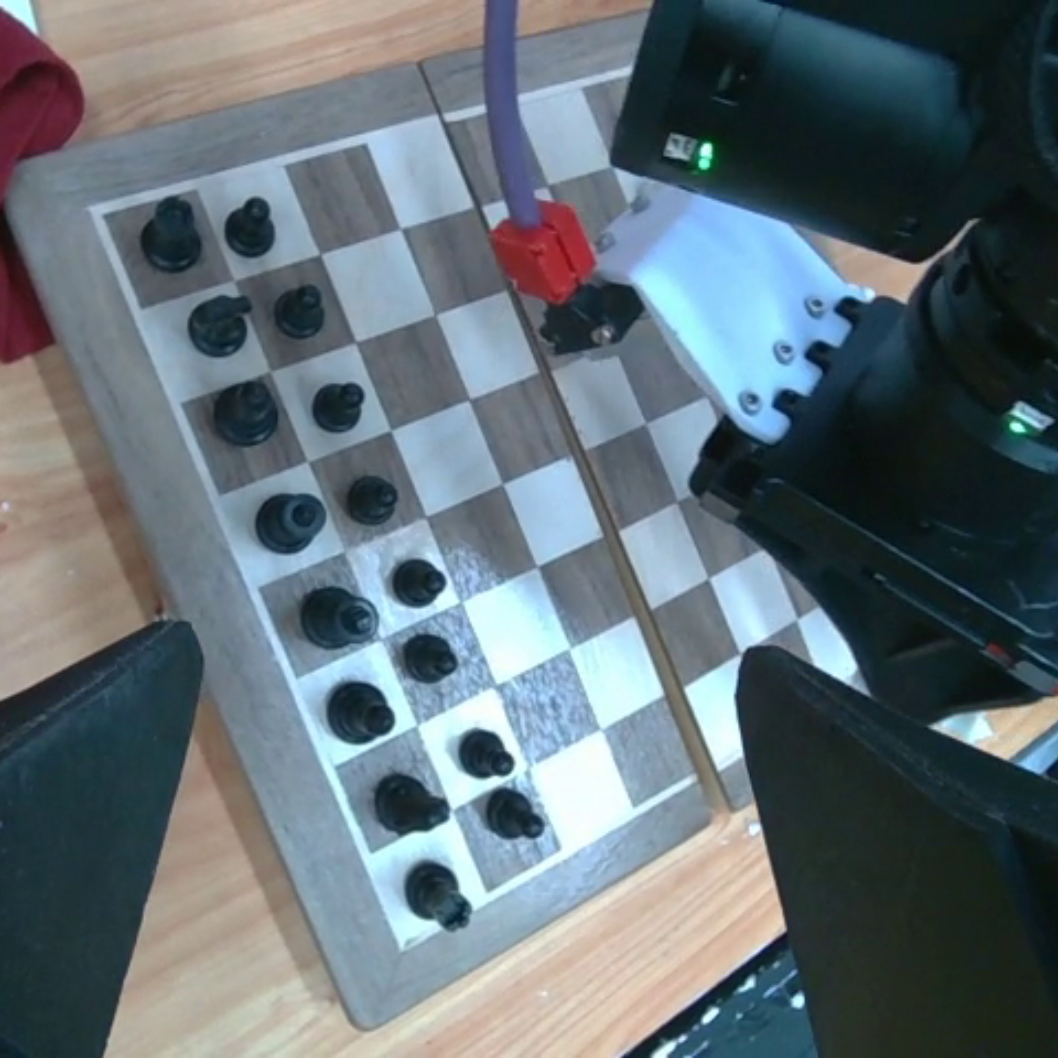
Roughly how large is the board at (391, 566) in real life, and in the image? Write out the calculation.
Actual span ≈ 28.5 cm
Edges: (203, 117), (541, 924)
Span in pixels = √((541 − 203)² + (924 − 117)²) = 875 px
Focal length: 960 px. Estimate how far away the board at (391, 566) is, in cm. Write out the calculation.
Distance from the camera = focal length × actual span ÷ span in pixels = 960 × 28.5 ÷ 875 = 31.3 cm
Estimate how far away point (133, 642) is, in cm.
13.3
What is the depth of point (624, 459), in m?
0.341
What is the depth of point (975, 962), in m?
0.078
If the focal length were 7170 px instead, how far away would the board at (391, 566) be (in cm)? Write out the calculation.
Distance from the camera = focal length × actual span ÷ span in pixels = 7170 × 28.5 ÷ 875 = 233.5 cm
